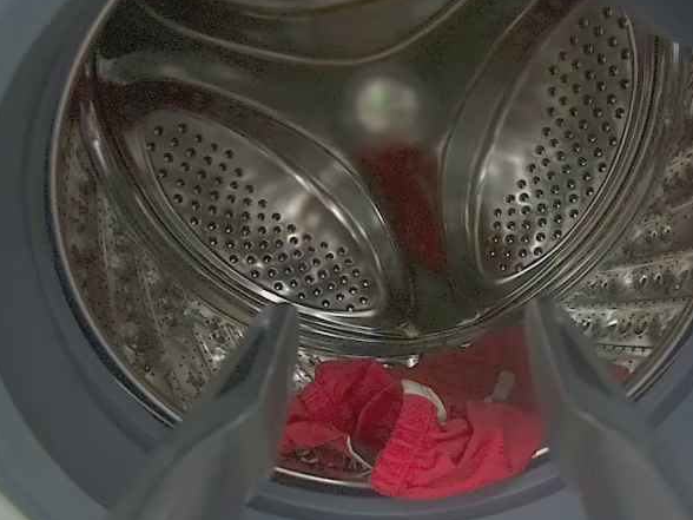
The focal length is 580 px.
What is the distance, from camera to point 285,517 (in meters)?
0.312

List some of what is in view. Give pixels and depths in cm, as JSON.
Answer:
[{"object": "clothes", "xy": [429, 440], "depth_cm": 31.3}, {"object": "perforated steel drum", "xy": [239, 216], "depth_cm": 61.4}]

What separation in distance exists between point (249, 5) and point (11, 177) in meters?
0.348

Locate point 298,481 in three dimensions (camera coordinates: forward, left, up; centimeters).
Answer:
(34.3, 2.8, -13.1)

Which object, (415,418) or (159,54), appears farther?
(159,54)

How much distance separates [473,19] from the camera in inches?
19.92

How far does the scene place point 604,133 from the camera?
0.557 meters

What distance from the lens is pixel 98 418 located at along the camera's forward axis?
10.72 inches

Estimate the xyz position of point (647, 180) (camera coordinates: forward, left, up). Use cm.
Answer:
(54.0, -29.4, 7.8)

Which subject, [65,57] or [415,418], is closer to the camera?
[65,57]

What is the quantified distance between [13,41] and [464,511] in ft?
0.940

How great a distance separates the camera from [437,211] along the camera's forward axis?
591 millimetres

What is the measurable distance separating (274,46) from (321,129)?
81 mm

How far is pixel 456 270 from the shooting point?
0.623 m

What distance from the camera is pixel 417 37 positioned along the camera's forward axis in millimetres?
513

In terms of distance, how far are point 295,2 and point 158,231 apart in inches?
10.33

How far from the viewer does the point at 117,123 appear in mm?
571

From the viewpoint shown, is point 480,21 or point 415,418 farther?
point 480,21
